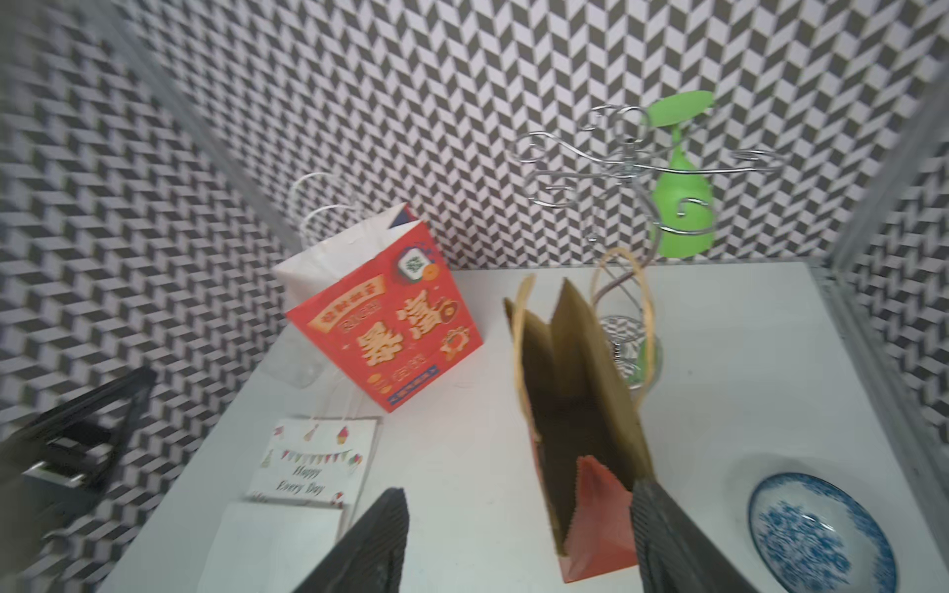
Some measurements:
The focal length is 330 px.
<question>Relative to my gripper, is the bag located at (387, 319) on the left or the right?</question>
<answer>Left!</answer>
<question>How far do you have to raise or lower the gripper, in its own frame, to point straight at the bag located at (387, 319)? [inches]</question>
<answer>Shift 6.0 inches down.</answer>
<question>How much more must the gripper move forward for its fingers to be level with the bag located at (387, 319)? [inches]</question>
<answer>15.1 inches in the pointing direction.</answer>
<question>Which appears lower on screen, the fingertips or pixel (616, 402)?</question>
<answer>In the photo, the fingertips appear lower than pixel (616, 402).</answer>
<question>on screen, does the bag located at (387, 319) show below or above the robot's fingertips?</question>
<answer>In the picture, the bag located at (387, 319) is above the robot's fingertips.</answer>
